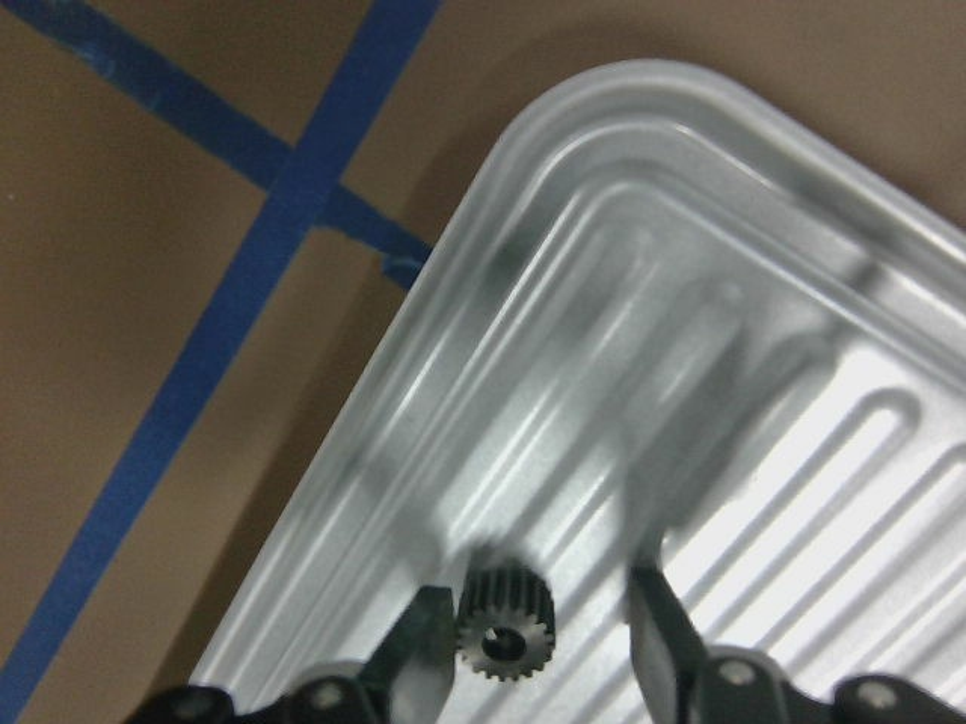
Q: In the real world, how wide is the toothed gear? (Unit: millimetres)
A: 20
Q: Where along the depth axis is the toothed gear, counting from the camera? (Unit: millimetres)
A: 146
